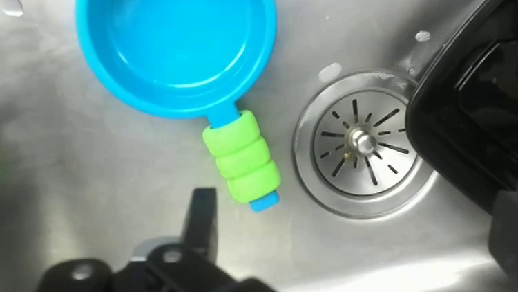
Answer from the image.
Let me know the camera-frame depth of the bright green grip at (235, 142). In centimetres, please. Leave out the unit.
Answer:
32
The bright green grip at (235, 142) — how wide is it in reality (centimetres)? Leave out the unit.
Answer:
3
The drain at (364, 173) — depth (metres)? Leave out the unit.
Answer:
0.38
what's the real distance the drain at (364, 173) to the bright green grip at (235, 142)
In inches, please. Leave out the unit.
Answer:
4
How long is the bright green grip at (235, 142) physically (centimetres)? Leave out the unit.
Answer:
5
